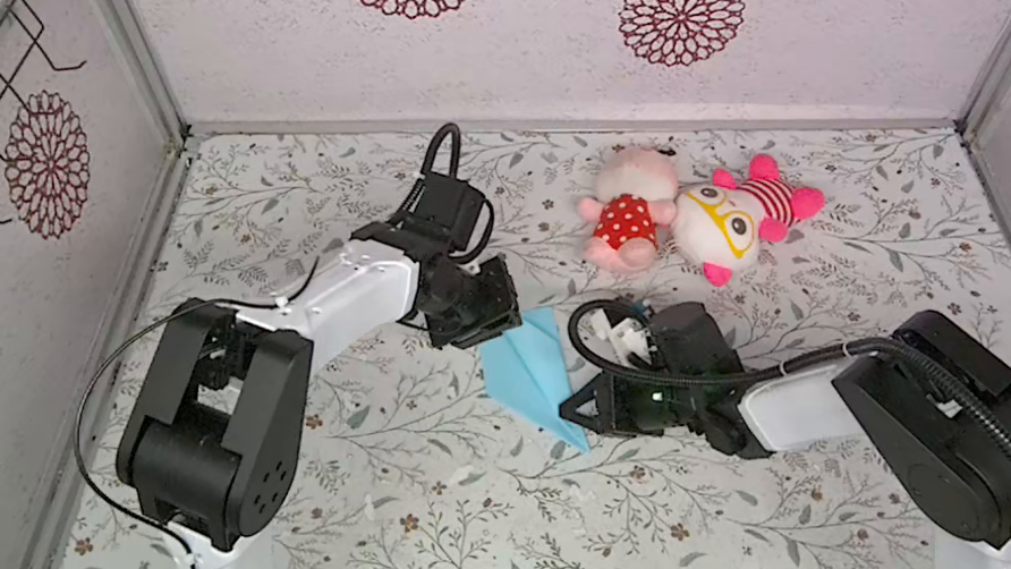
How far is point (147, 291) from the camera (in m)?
1.082
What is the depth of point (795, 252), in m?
1.104
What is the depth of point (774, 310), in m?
1.044
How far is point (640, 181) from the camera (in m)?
1.086
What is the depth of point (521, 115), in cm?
127.1
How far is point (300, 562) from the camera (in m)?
0.850
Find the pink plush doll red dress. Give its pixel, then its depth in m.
(636, 188), 1.082 m
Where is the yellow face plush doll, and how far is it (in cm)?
(720, 222), 102.6 cm
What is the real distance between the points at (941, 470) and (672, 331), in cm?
31.4
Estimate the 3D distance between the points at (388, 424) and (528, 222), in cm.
32.9
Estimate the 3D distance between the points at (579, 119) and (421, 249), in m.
0.619
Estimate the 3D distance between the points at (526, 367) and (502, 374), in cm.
2.9
